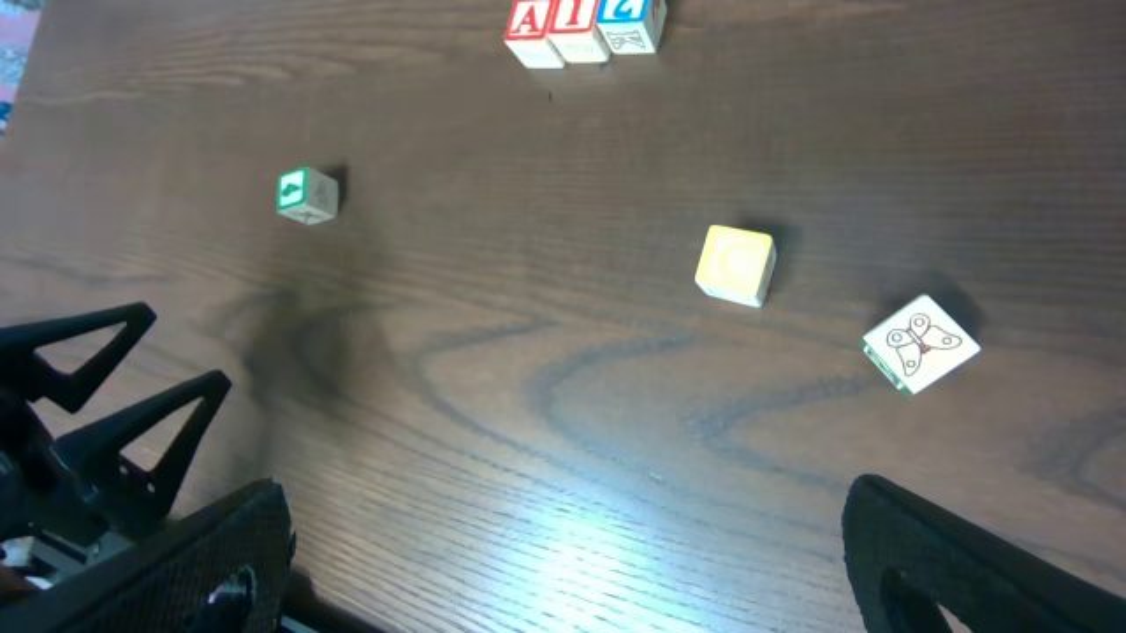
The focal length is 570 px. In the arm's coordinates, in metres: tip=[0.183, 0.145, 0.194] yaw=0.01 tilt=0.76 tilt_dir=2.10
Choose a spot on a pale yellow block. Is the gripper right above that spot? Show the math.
Pale yellow block: at (736, 257)
Spot straight below the gripper: (737, 469)
Gap right in the image ≈ 0.009 m
Gap up in the image ≈ 0.096 m
Image right, in the arm's axes = (cos(yaw), sin(yaw)) = (cos(0.01), sin(0.01)) = (1.000, 0.010)
Image up, in the arm's axes = (-sin(yaw), cos(yaw)) = (-0.010, 1.000)
Move = gap right × image right + gap up × image up = 0.009 × (1.000, 0.010) + 0.096 × (-0.010, 1.000) = (0.008, 0.096) m
Goal = tip + move = (0.183, 0.145) + (0.008, 0.096) = (0.191, 0.241) m
Distance to move = √(0.008² + 0.096²) = 0.096 m
Lined up (within 0.02 m)? 0.096 ≥ 0.02, so no
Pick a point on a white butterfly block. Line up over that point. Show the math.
White butterfly block: at (917, 345)
Spot straight below the gripper: (737, 469)
Gap right in the image ≈ 0.077 m
Gap up in the image ≈ 0.051 m
Image right, in the arm's axes = (cos(yaw), sin(yaw)) = (cos(0.01), sin(0.01)) = (1.000, 0.010)
Image up, in the arm's axes = (-sin(yaw), cos(yaw)) = (-0.010, 1.000)
Move = gap right × image right + gap up × image up = 0.077 × (1.000, 0.010) + 0.051 × (-0.010, 1.000) = (0.076, 0.052) m
Goal = tip + move = (0.183, 0.145) + (0.076, 0.052) = (0.259, 0.197) m
Distance to move = √(0.076² + 0.052²) = 0.092 m
Lined up already (within 0.02 m)? 0.092 ≥ 0.02, so no
